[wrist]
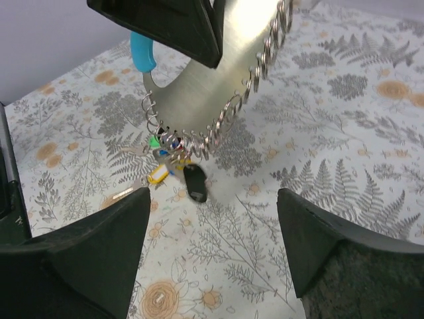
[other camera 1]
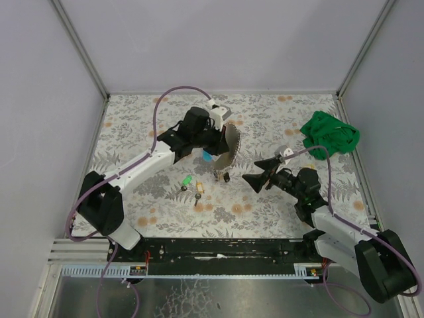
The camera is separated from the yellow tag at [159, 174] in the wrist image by 14.2 inches.
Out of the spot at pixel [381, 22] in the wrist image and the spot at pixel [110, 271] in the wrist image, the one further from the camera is the spot at pixel [381, 22] in the wrist image.
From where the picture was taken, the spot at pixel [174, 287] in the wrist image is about 10.6 inches away.
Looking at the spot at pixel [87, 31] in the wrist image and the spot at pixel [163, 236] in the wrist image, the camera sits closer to the spot at pixel [163, 236] in the wrist image.
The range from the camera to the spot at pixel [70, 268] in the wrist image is 2.7 inches.
